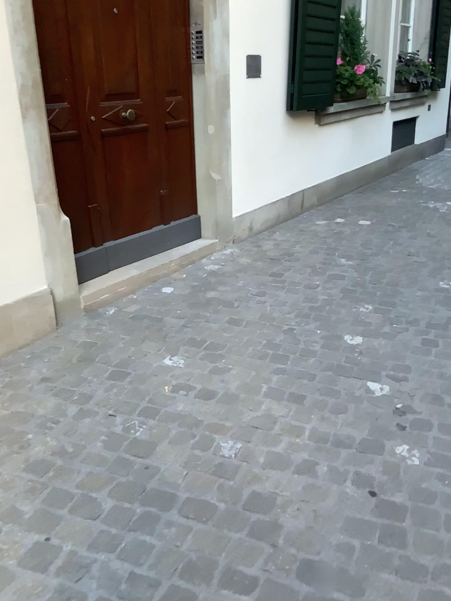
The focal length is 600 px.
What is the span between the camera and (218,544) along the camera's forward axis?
5.61 feet

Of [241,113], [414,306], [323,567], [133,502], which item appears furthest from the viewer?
[241,113]

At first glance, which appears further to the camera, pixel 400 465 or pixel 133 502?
pixel 400 465

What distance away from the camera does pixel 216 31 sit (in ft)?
12.7

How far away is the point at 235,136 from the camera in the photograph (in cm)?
422

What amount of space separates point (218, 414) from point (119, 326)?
0.96m

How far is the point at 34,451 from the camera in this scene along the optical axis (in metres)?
2.10

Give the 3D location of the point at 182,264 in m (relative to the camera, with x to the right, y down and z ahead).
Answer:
(-0.29, -0.24, 3.96)

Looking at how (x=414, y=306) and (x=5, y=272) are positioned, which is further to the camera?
(x=414, y=306)

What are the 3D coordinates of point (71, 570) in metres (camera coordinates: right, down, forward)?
(-0.42, 0.73, 1.61)

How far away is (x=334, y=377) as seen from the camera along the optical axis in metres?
2.64

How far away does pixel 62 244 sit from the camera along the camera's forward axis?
306 centimetres

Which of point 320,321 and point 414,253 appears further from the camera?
point 414,253

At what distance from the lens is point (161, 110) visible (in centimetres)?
382

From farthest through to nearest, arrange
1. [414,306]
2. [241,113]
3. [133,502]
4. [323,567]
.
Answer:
[241,113] → [414,306] → [133,502] → [323,567]

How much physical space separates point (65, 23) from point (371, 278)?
226 centimetres

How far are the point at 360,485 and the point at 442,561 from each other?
1.19 ft

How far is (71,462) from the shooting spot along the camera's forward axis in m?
2.05

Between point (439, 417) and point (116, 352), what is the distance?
1438 mm

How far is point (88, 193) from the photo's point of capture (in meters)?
3.41

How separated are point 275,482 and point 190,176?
2.69m

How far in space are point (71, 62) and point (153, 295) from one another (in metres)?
1.32

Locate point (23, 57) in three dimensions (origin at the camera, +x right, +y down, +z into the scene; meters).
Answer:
(-0.91, -1.09, 2.69)
